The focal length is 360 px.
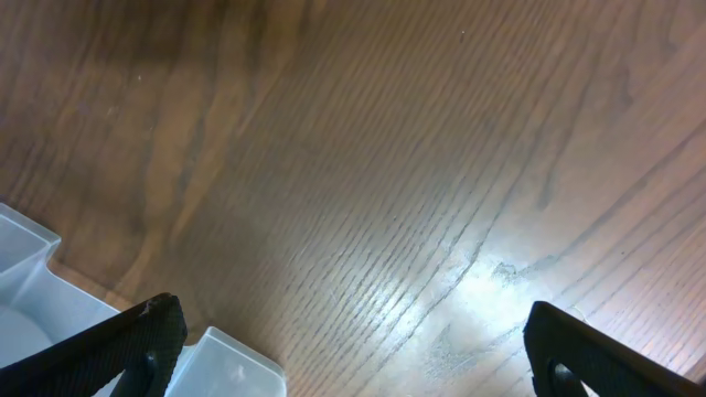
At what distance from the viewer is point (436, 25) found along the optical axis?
19.7 cm

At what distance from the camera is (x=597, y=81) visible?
210 millimetres

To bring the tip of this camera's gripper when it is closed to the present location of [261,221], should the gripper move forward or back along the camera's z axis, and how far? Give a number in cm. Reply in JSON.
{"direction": "forward", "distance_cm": 12.6}

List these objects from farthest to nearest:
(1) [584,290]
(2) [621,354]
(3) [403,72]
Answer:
(1) [584,290] > (3) [403,72] > (2) [621,354]

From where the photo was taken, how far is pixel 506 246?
0.233 meters

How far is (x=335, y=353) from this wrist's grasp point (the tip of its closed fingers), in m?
0.169

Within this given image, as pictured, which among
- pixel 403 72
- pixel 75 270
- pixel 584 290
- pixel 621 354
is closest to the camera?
pixel 621 354

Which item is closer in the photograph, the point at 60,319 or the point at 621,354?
the point at 621,354

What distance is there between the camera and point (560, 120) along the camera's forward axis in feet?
0.703

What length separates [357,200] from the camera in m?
0.220

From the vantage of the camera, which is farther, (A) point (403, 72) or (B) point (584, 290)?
(B) point (584, 290)

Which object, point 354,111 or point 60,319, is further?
point 60,319

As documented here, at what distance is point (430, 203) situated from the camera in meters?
0.223

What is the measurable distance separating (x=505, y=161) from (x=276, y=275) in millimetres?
160

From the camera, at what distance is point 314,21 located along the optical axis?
0.194m

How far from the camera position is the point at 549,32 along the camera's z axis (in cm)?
20.1

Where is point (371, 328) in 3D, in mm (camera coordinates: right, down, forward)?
(15, 89, 243)

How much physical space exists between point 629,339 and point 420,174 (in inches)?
7.96

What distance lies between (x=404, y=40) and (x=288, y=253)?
144 millimetres

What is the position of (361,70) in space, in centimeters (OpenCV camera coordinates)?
(0.6, -7.1, 20.1)

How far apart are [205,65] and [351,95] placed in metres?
0.082

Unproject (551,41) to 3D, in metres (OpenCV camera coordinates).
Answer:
(0.115, -0.089, 0.203)

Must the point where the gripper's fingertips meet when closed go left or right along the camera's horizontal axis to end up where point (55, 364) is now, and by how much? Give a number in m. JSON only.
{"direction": "left", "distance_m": 0.048}

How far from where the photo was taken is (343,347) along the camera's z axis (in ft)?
0.808

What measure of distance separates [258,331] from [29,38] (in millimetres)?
213

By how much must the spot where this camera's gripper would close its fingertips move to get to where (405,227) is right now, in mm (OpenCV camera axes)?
(35, -16, 131)

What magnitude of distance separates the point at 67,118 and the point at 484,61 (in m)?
0.239
